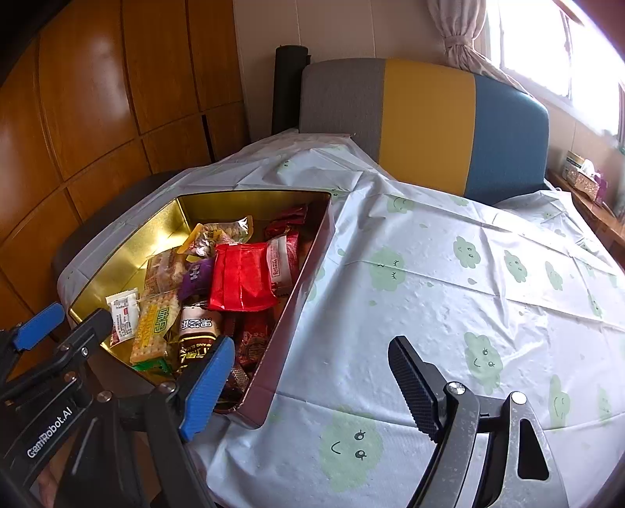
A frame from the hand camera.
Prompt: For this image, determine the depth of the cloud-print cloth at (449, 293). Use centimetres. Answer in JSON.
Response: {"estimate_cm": 23.5}

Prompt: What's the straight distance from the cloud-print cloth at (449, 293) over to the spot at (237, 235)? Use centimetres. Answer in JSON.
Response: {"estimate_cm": 26.0}

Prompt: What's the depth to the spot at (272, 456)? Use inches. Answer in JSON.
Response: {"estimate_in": 5.3}

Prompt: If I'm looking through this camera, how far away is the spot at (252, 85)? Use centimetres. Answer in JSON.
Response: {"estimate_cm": 111.1}

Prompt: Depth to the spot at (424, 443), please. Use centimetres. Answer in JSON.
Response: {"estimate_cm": 13.2}

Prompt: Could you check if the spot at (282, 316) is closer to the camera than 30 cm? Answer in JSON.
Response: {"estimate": true}

